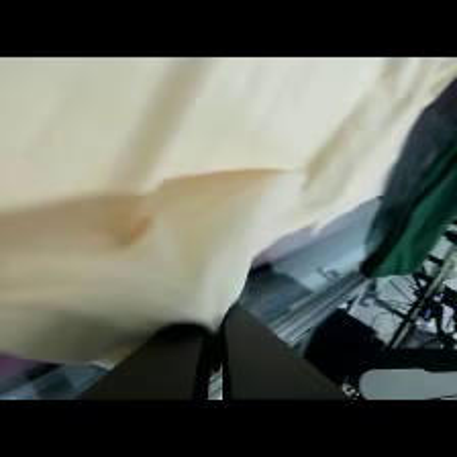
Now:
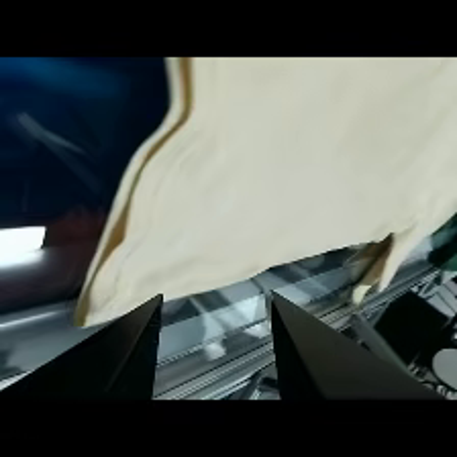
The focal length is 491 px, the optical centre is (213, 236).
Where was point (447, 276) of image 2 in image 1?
[381, 281]
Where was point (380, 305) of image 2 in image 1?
[305, 332]
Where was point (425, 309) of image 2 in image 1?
[356, 326]
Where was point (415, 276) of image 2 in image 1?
[341, 293]
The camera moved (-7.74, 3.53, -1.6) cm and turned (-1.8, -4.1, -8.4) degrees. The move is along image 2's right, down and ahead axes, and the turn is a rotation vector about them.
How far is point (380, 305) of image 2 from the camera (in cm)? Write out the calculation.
Match in image 1: (305, 332)
Lens distortion: small
Corrected for the turn = (305, 332) rotated by (1.8, 4.1, 8.4) degrees = (327, 333)
Shift in x = 327 - 380 = -53 px
Pixels from centre = 327 - 213 = 114 px
Depth = (focal length · move right - pixels from centre · move ahead) / shift = (491 · (-7.74) - 114 · (-1.6)) / (-53) = (-3800.34 - (-182.4)) / (-53) = -3617.94 / (-53) = 68.3 cm
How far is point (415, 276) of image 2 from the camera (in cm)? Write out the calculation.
Match in image 1: (341, 293)
Lens distortion: small
Corrected for the turn = (341, 293) rotated by (1.8, 4.1, 8.4) degrees = (370, 299)
Shift in x = 370 - 415 = -45 px
Pixels from centre = 370 - 213 = 157 px
Depth = (focal length · move right - pixels from centre · move ahead) / shift = (491 · (-7.74) - 157 · (-1.6)) / (-45) = (-3800.34 - (-251.2)) / (-45) = -3549.14 / (-45) = 78.9 cm
